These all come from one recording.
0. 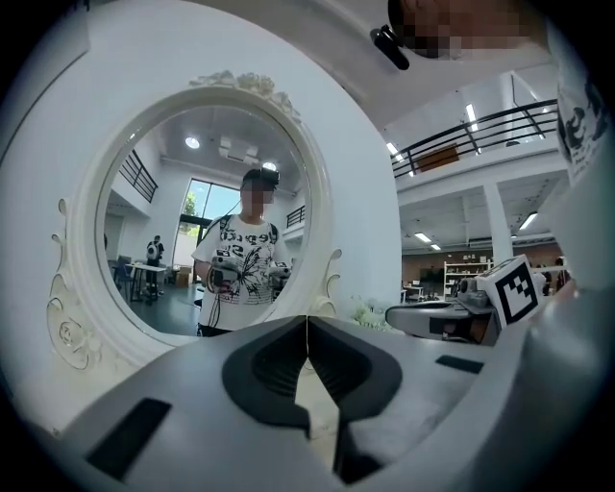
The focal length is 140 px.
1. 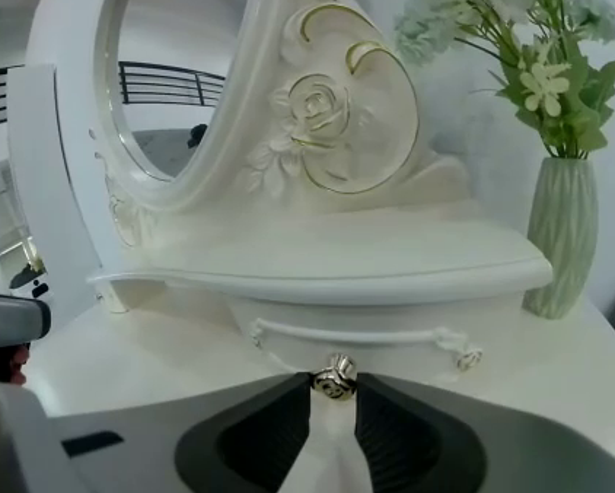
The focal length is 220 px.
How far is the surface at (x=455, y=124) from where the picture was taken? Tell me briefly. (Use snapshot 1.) About 141 mm.
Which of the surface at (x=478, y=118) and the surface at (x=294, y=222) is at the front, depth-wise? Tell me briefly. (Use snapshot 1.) the surface at (x=478, y=118)
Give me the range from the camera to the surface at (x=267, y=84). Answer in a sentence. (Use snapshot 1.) The depth is 194 mm.
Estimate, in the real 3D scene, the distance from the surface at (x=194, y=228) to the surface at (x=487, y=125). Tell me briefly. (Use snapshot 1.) roughly 376 mm
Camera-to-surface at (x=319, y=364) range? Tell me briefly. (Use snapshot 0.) Roughly 87 mm from the viewpoint.
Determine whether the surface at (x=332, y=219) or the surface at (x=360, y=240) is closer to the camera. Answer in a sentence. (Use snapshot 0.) It looks like the surface at (x=332, y=219) is nearer.
